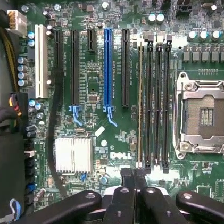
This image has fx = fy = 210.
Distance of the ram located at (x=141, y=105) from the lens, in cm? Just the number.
25.0

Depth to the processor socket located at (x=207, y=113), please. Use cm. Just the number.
23.9

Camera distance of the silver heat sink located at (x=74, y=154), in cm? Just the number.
25.9

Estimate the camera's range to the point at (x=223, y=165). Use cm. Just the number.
24.3

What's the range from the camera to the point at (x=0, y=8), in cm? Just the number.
24.6

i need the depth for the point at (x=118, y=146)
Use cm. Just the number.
25.8

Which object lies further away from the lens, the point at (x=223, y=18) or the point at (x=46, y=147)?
point at (x=46, y=147)

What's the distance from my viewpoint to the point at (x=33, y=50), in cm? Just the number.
26.0

